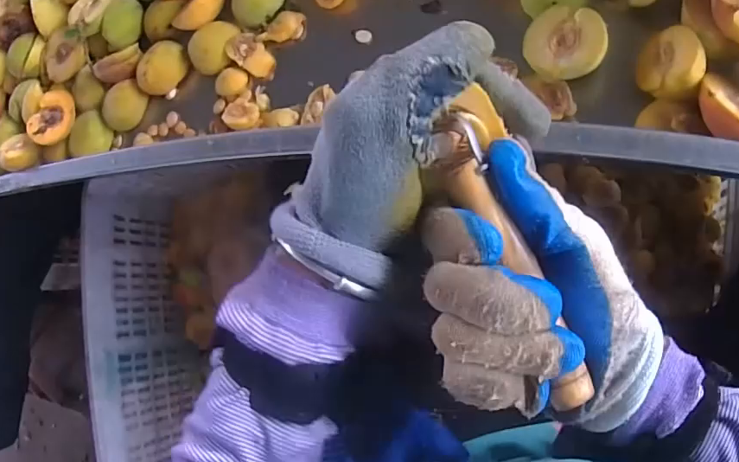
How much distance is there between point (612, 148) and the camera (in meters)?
0.306

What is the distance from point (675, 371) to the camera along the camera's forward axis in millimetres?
223

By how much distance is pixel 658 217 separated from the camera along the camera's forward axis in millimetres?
479

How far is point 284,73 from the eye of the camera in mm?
464

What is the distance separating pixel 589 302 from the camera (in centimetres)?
20.8

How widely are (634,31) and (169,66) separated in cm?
42.0

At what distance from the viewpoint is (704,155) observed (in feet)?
0.924

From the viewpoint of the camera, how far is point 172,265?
86.2 centimetres

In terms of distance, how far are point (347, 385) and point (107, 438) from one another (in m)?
0.576

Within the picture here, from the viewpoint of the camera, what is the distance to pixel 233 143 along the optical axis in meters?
0.405

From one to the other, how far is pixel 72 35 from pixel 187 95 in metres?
0.174

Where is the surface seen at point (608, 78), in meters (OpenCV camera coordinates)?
(0.187, -0.131, 0.388)

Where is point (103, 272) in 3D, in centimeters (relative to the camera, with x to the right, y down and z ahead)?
(-39.3, 4.5, 71.6)

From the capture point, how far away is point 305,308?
238 mm

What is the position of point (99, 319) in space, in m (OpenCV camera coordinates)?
(-0.397, 0.111, 0.696)
